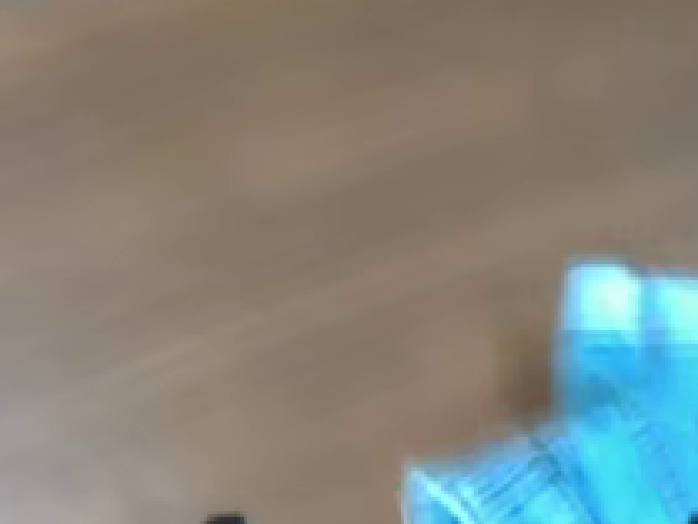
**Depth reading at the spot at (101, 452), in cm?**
The camera is 52.0 cm from the spot at (101, 452).

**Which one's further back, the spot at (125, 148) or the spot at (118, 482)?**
The spot at (125, 148) is farther.

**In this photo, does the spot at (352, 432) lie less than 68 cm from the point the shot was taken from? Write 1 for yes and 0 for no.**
1

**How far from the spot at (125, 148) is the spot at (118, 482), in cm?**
Somewhere around 17.8 cm.

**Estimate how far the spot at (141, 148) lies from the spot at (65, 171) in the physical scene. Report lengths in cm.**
~4.1 cm

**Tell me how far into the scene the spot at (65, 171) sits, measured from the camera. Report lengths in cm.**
58.5 cm, roughly.

